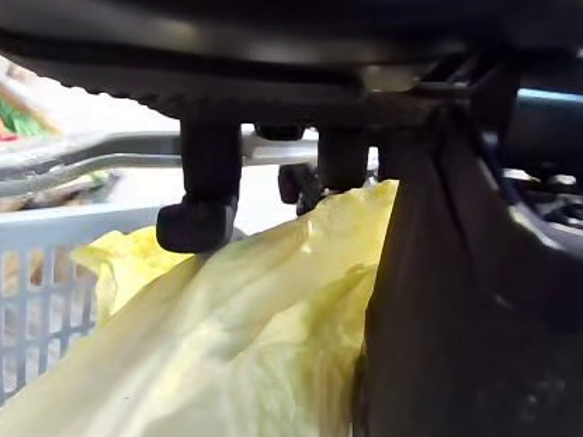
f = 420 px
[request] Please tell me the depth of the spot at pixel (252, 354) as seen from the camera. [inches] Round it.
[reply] The depth is 4 in.
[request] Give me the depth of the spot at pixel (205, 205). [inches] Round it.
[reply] 5 in from the camera.
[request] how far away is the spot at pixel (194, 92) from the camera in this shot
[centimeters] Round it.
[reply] Depth: 6 cm.
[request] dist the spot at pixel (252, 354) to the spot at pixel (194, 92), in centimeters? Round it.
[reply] Around 6 cm.
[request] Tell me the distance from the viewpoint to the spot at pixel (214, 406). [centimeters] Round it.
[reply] Depth: 9 cm.
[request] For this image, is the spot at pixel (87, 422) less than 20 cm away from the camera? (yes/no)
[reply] yes
